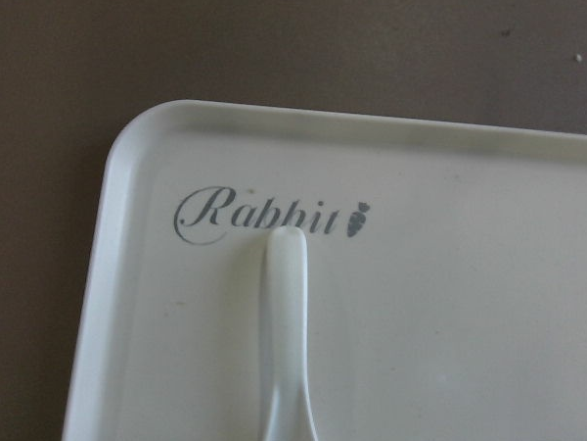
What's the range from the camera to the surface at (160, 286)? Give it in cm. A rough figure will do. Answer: Its depth is about 20 cm.
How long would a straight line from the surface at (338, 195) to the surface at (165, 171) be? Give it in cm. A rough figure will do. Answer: Around 8 cm, point to point.
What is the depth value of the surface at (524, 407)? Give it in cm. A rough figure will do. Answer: Around 19 cm.
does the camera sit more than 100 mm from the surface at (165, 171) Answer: Yes
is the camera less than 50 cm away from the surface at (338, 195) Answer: Yes
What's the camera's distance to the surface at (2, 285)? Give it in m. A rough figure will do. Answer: The depth is 0.20 m.
